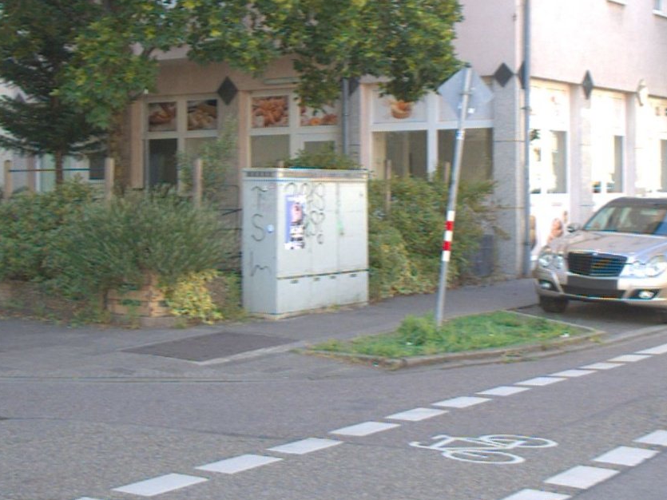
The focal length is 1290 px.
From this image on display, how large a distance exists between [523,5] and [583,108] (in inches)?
110

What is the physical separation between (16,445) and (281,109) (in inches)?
663

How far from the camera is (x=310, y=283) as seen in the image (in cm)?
1520

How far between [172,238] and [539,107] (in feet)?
34.2

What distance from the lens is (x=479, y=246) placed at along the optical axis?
756 inches

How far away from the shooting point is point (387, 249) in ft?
57.1

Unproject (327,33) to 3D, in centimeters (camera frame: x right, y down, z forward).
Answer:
(-8, -244, 1517)

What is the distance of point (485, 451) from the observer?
7531 millimetres

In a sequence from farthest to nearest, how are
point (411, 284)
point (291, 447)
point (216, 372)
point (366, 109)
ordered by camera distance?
point (366, 109) > point (411, 284) > point (216, 372) > point (291, 447)

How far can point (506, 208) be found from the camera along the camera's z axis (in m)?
21.2

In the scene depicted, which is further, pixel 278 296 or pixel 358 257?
pixel 358 257

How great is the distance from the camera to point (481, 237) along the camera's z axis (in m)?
19.8

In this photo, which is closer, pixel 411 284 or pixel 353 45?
pixel 353 45

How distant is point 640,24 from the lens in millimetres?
25464

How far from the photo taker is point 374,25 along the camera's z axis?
628 inches

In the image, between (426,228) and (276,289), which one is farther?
(426,228)

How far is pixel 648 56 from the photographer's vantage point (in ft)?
84.9

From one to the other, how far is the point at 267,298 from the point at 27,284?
116 inches

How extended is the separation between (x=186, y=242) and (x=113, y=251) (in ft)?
2.60

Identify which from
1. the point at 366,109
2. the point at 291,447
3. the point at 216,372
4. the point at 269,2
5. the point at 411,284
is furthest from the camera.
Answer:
the point at 366,109

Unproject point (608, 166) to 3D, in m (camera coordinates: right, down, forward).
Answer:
(5.45, -1.58, 25.75)

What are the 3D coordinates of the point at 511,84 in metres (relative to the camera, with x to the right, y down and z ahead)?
(2.93, -2.59, 21.22)

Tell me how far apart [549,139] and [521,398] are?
14468mm
